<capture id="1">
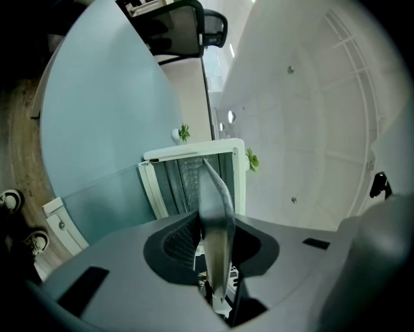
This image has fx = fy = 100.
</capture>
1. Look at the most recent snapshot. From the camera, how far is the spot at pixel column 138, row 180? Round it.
The spot at pixel column 138, row 180 sits about 0.2 m away.
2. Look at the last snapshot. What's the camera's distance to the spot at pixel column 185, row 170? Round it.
It's roughly 0.5 m from the lens.
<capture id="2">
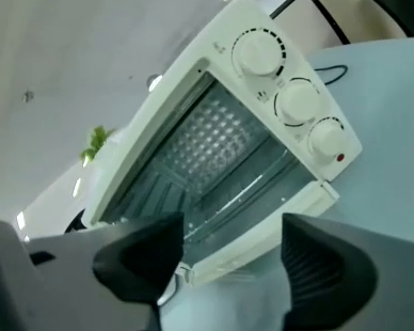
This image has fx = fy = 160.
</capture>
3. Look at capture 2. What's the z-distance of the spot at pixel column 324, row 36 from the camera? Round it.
Maybe 0.5 m.
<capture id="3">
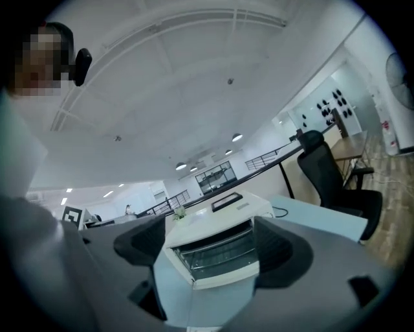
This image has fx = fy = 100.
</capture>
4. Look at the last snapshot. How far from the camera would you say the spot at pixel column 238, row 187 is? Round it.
That's 0.9 m.
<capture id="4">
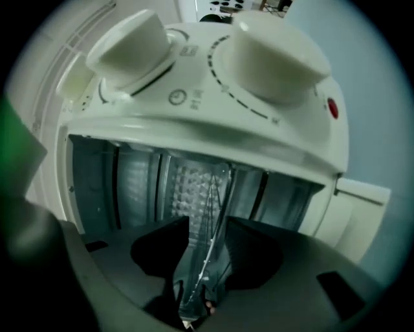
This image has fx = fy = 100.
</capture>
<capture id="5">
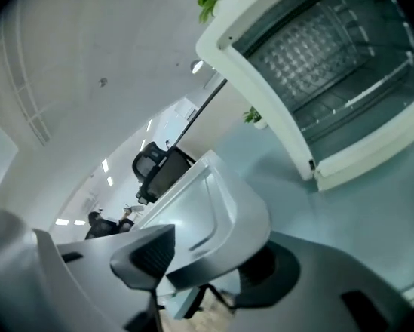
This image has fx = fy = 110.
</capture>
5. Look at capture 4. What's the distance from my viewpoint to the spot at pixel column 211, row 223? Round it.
Estimated at 0.3 m.
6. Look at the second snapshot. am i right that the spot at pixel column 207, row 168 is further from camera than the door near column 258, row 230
yes
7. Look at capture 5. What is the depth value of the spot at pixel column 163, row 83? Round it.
Approximately 3.4 m.
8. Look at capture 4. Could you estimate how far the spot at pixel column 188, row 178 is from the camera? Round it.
0.3 m, roughly.
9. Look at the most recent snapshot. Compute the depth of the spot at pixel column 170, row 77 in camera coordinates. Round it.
That's 3.5 m.
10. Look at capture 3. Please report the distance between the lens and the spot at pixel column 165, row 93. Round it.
Looks like 2.1 m.
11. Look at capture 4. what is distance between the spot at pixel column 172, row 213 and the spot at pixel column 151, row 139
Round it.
Around 0.3 m, point to point.
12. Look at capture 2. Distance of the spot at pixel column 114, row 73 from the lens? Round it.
Maybe 3.5 m.
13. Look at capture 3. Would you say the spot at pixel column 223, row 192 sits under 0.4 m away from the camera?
no
